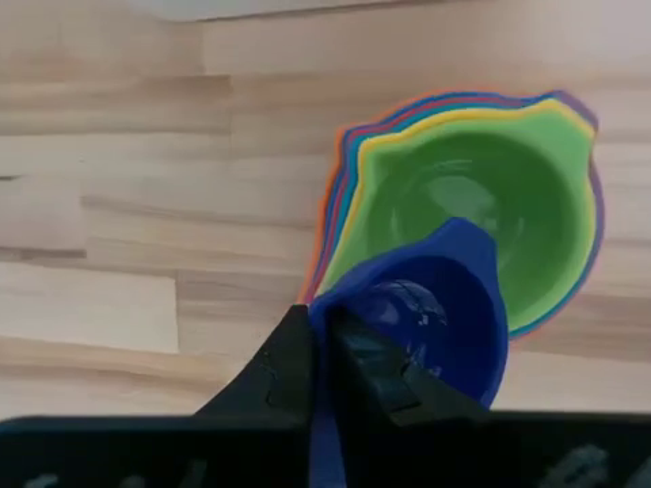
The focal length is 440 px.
<question>When you look at this picture and think about how far things are from the camera, which would you say is nearer, the spot at pixel (623, 275) or the spot at pixel (376, 174)?</question>
<answer>the spot at pixel (376, 174)</answer>
<question>Tell me how much more distant the spot at pixel (224, 118) is than the spot at pixel (566, 220). Answer in m.</question>
<answer>0.068 m</answer>
<question>Under 0.078 m from the camera, the spot at pixel (233, 420)?</question>
<answer>yep</answer>
<question>Estimate the true distance between the spot at pixel (233, 420) and the spot at pixel (224, 118). Answer in m.</question>
<answer>0.184 m</answer>
<question>So how far away from us is the spot at pixel (281, 64) in this picture? Answer in m.</question>
<answer>0.192 m</answer>
